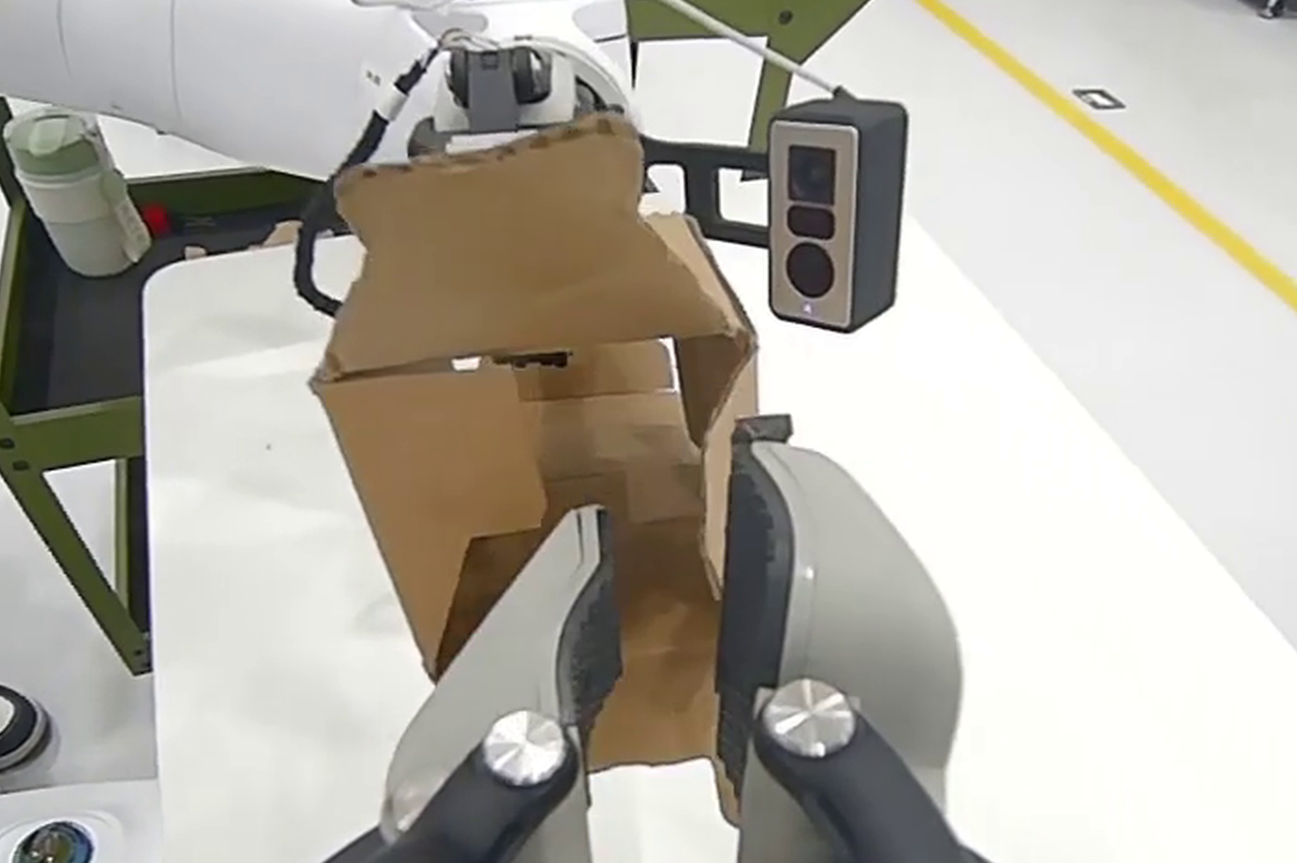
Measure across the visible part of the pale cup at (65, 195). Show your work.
Physical size: about 8.3 cm
Edges: (33, 211), (118, 170)
Apparent size = sqrt((118 - 33)^2 + (211 - 170)^2) = 94 px
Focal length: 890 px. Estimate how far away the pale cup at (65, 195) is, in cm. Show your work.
Distance from the camera = focal length * physical size / apparent size = 890 * 8.3 / 94 = 78.6 cm
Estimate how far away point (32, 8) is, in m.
0.330
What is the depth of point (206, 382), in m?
0.564
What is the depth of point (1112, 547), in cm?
53.8
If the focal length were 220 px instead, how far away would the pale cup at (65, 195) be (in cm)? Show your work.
Distance from the camera = focal length * physical size / apparent size = 220 * 8.3 / 94 = 19.4 cm
